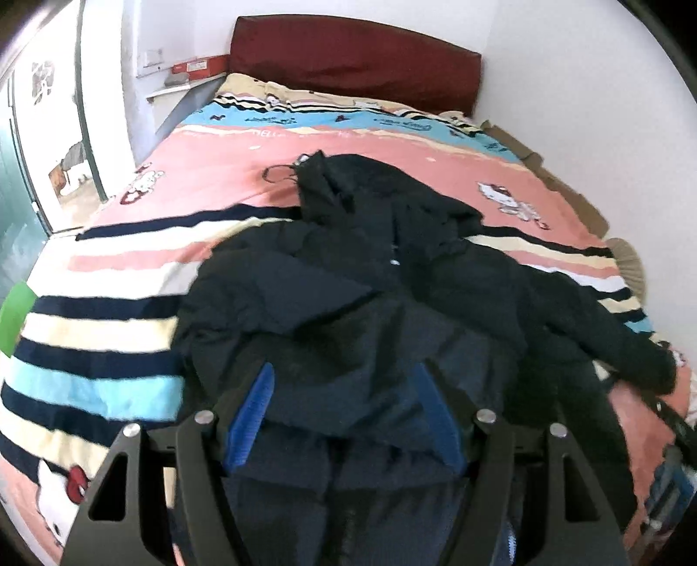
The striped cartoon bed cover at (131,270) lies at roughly 30.2 cm from the camera.
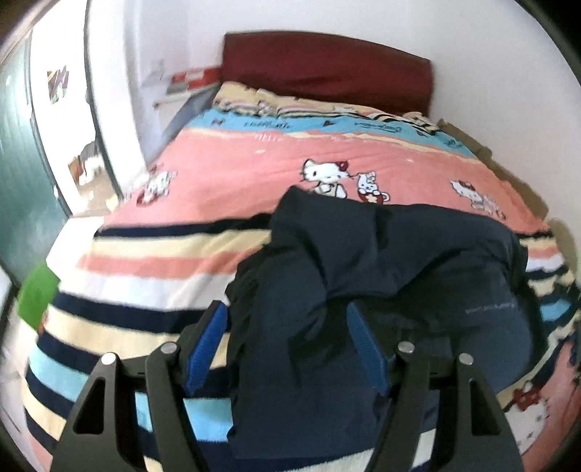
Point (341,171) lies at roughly 55.5 cm from the camera.
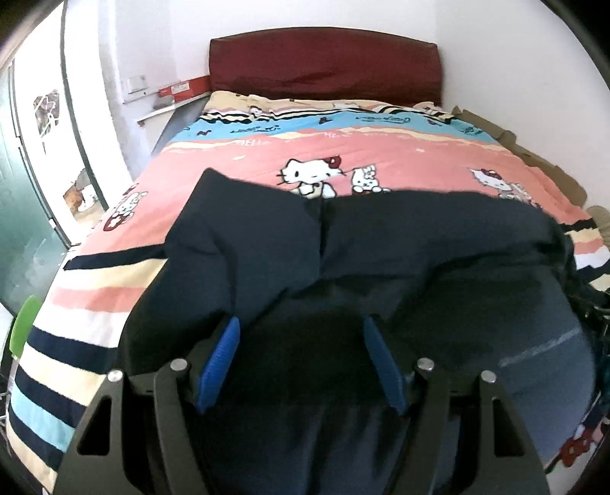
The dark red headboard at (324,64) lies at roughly 97.8 cm from the camera.
